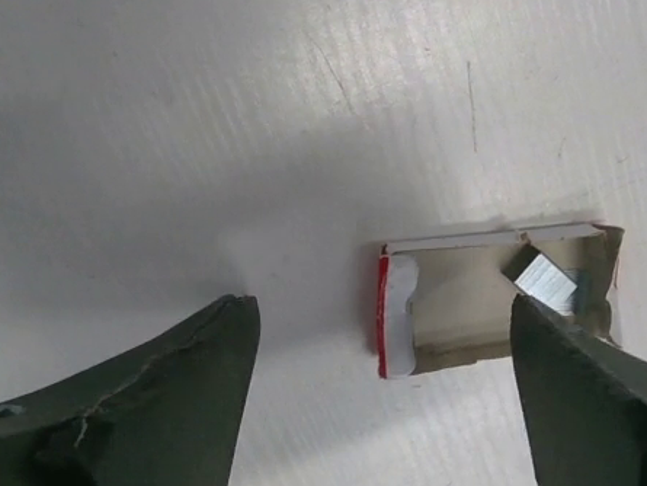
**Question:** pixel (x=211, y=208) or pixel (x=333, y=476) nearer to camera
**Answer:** pixel (x=211, y=208)

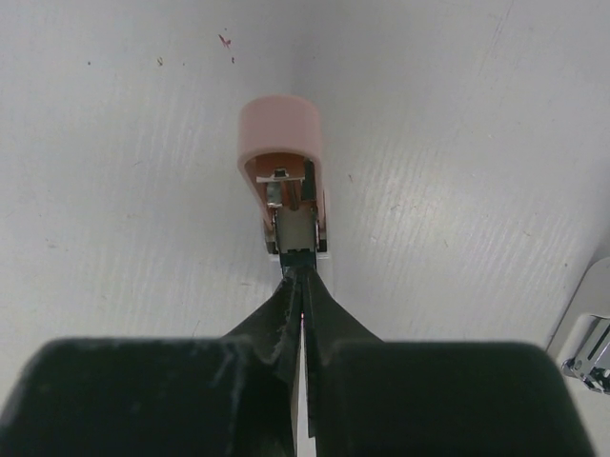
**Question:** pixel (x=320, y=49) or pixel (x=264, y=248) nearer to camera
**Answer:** pixel (x=320, y=49)

